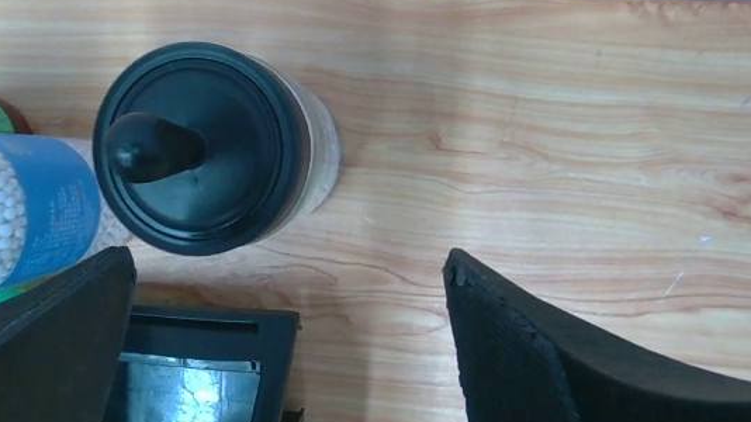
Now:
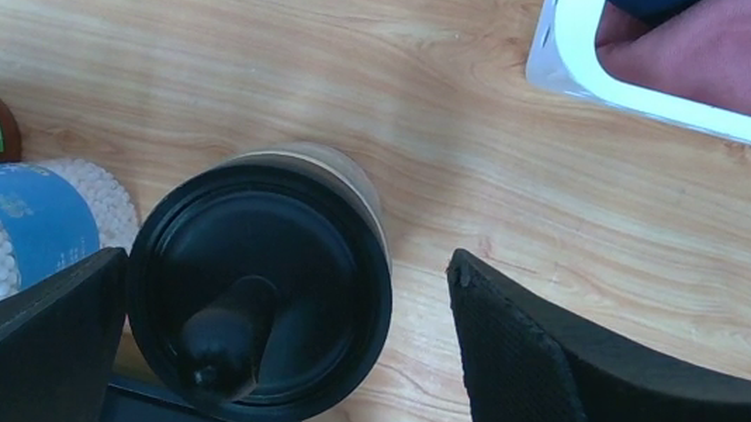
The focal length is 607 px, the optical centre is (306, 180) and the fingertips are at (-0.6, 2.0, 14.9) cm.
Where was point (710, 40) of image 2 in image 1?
out of view
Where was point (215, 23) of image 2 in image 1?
[171, 2]
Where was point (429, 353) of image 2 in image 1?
[407, 246]
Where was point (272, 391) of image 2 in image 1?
[219, 224]
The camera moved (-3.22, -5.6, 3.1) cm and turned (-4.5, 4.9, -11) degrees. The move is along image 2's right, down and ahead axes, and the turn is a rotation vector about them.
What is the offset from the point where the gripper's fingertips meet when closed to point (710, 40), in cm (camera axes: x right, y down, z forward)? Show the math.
In image 1: out of view, so can't triangulate
Estimated depth ≈ 15.8 cm
Right of the camera ≈ 10.7 cm
Down from the camera ≈ -3.7 cm
From the fingertips = (right, down, depth) - fingertips = (10.7, -3.7, 15.8) - (-0.6, 2.0, 14.9) = (11.3, -5.7, 0.9) cm
Between the fingers? no
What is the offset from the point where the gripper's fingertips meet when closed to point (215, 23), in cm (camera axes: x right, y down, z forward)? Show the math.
In image 1: (171, 2)
Lens distortion: small
With the camera's turn undone = (171, 2) rotated by (4.5, -4.9, 11) degrees = (154, -84)
Shift in y = -84 - 23 = -107 px
Pixels from centre = -84 - 180 = -264 px
Depth = (focal length * move down - pixels from centre * move ahead) / shift = (607 * (-5.6) - (-264) * 3.1) / (-107) = (-3399.2 - (-818.4)) / (-107) = -2580.8 / (-107) = 24.1 cm
Right of the camera = (x - centre x) * depth / focal length = (215 - 306) * 24.1 / 607 = -3.6 cm
Down from the camera = (y - centre y) * depth / focal length = (23 - 180) * 24.1 / 607 = -6.2 cm
From the fingertips = (right, down, depth) - fingertips = (-3.6, -6.2, 24.1) - (-0.6, 2.0, 14.9) = (-3.0, -8.2, 9.2) cm
Between the fingers? no
